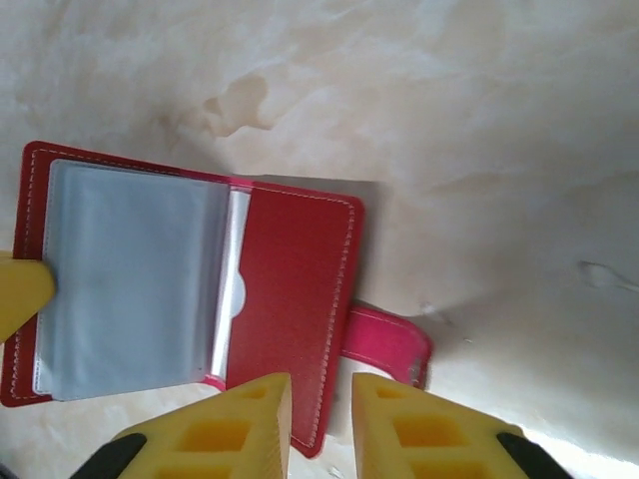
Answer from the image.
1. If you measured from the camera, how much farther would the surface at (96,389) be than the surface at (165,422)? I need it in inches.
3.6
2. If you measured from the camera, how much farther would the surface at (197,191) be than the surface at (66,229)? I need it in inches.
1.1
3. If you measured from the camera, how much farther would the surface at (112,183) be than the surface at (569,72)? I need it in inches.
1.4
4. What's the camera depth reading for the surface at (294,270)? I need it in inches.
6.3
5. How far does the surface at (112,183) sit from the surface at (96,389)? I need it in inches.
3.3
